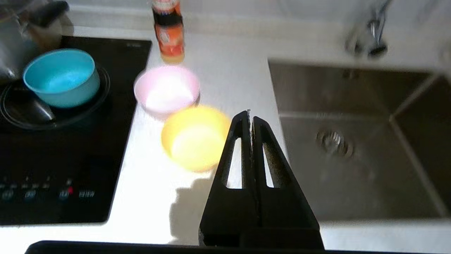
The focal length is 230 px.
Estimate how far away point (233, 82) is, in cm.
52.2
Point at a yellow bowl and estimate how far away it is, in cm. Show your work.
Location: (195, 131)
Edges: (184, 167), (202, 106)
Size in the image = sqrt((202 - 184)^2 + (167 - 106)^2) = 64 px
Physical size ≈ 11.5 cm
Distance = focal length * physical size / size in the image = 230 * 11.5 / 64 = 41.3 cm
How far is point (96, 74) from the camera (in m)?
0.43
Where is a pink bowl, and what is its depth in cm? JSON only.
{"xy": [166, 84], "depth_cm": 49.1}
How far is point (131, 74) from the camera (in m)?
0.50
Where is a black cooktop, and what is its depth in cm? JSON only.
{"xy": [61, 153], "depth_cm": 37.8}
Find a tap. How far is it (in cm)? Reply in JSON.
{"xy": [365, 43], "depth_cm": 58.2}
